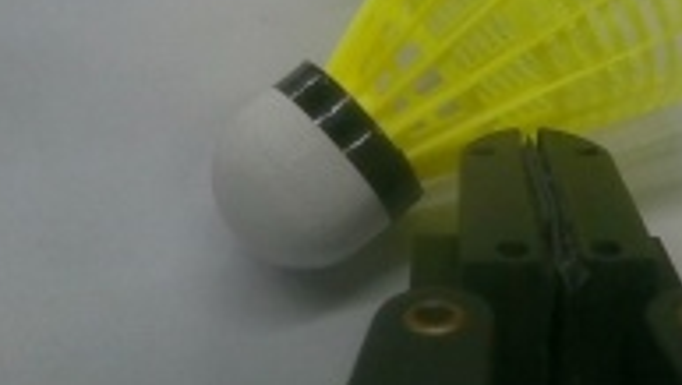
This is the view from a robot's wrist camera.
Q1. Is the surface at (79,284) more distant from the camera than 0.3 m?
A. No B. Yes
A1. A. No

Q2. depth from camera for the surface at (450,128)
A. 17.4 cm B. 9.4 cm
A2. B. 9.4 cm

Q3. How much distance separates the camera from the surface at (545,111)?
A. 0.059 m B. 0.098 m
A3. B. 0.098 m

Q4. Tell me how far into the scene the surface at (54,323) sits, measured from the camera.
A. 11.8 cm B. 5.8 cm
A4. A. 11.8 cm

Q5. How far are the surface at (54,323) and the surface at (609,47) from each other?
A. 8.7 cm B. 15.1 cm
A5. A. 8.7 cm

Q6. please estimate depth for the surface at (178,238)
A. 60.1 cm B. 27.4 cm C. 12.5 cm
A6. C. 12.5 cm

